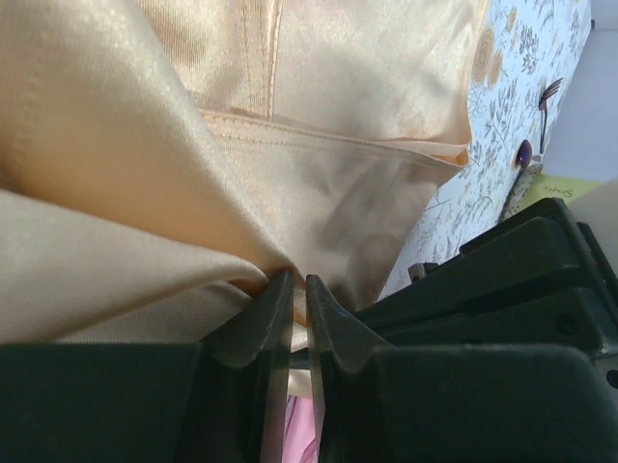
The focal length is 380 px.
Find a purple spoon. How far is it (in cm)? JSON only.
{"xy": [523, 152], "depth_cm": 50.0}
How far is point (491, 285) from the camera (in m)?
0.15
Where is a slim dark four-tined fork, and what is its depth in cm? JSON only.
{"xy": [550, 92], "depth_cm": 47.3}
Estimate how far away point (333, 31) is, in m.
0.14
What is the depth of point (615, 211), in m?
0.15
